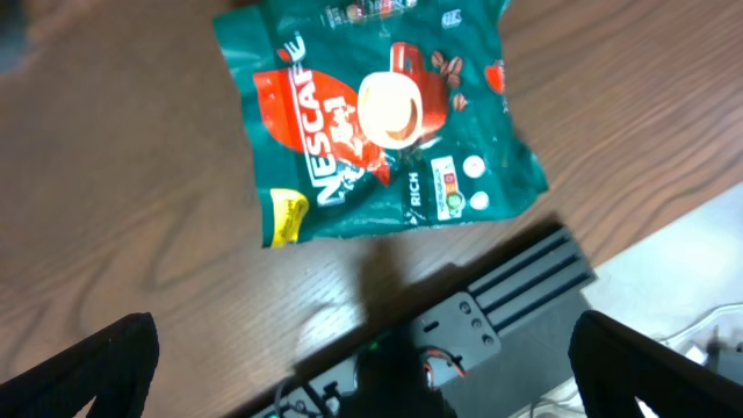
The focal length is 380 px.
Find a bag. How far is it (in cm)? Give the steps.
Position in the image: (369, 76)
Edges: (246, 127), (503, 95)
Span in the image = sqrt((503 - 246)^2 + (127 - 95)^2) = 259 px
True span: about 20.3 cm
Distance = focal length * true span / span in the image = 380 * 20.3 / 259 = 29.8 cm
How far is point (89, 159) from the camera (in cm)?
35.1
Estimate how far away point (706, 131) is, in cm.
32.6
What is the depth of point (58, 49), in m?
0.335
